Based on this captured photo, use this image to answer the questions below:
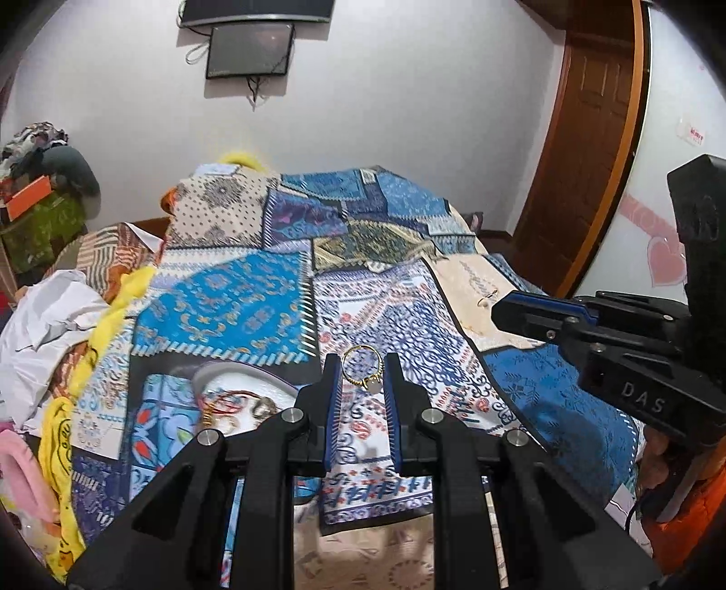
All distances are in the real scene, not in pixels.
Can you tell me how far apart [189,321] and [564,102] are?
96.08 inches

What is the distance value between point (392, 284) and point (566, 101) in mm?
2207

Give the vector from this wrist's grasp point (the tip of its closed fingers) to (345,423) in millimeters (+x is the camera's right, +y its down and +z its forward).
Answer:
(-14, 67, 69)

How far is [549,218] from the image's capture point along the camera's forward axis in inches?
65.74

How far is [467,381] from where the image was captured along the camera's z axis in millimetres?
237

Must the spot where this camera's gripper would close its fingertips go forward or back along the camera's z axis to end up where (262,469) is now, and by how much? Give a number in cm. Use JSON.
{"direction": "back", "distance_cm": 7.5}

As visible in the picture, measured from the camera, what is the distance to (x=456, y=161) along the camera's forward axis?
1.63m

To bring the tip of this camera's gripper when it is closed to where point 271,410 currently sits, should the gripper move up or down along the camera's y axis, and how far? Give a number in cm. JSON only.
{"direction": "down", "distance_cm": 6.2}

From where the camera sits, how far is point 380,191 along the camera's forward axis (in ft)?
2.60

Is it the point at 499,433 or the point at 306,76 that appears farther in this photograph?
the point at 306,76

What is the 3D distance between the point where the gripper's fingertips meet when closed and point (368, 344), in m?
0.16

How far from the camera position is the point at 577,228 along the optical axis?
1399 millimetres

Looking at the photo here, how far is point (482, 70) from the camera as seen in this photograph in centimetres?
121.9

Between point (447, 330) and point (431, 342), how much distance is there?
4.0 centimetres

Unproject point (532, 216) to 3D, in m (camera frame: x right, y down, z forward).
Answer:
(1.327, -0.600, 1.863)

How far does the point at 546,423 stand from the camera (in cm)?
17.9

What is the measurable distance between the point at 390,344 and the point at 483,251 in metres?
0.55

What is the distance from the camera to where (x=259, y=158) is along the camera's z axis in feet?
4.15

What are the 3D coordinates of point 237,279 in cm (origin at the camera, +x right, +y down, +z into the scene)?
(-17.4, -1.8, 35.8)

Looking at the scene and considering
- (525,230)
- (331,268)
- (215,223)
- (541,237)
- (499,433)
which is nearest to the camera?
(499,433)

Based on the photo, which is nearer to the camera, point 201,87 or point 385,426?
point 385,426

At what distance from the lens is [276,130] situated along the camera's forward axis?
1197 millimetres

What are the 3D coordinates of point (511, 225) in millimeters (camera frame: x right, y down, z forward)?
(1276, -582, 2128)

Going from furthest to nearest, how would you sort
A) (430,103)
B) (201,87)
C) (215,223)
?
(430,103), (201,87), (215,223)

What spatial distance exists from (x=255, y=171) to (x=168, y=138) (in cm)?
85.6

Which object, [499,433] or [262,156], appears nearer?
[499,433]

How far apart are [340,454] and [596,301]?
0.20m
